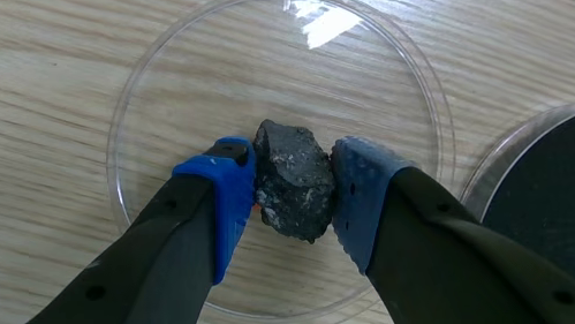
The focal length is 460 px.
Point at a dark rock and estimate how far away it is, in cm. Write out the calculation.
Location: (294, 179)
Edge pixels: (292, 127), (297, 237)
Size in the image = √((297 - 292)² + (237 - 127)²) = 110 px
Physical size ≈ 3.4 cm
Depth = focal length · physical size / size in the image = 460 · 3.4 / 110 = 14.2 cm
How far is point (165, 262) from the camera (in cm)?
8.9
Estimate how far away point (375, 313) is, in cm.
14.1
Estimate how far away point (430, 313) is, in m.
0.099
